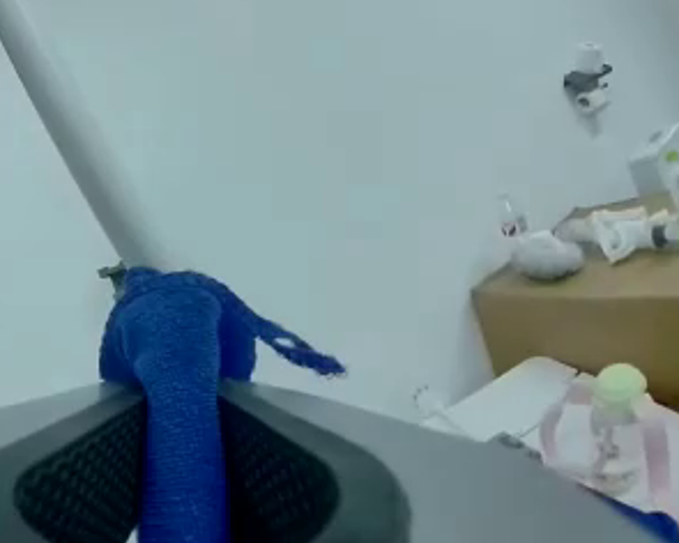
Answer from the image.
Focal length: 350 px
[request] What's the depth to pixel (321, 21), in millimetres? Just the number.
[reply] 976
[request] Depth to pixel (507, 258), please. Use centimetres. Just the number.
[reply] 114.7
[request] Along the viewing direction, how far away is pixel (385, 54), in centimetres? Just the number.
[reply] 104.1
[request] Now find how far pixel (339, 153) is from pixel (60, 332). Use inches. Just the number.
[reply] 36.7
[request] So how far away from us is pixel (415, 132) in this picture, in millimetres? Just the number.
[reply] 1059
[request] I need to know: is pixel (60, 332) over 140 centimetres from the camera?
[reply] no
